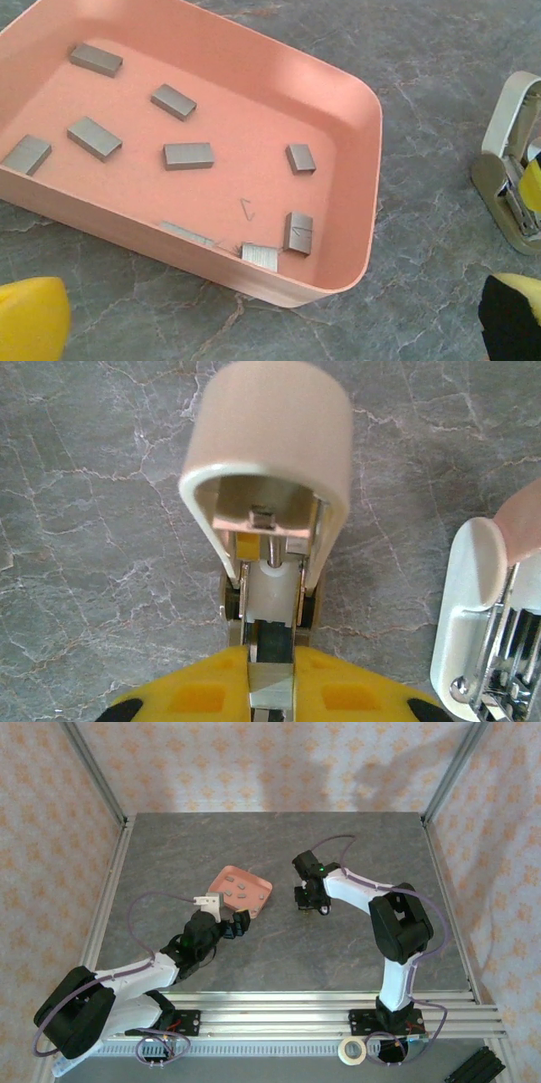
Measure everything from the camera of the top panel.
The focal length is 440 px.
How far ahead of the fingertips, along the approach axis, is the short dull-grey staples located at (188, 156)?
[a] 13.0 cm
[b] 6.9 cm

a

State the lateral offset of the short dull-grey staples located at (188, 156) with respect to the gripper tips.
[a] right 4.3 cm
[b] left 4.3 cm

b

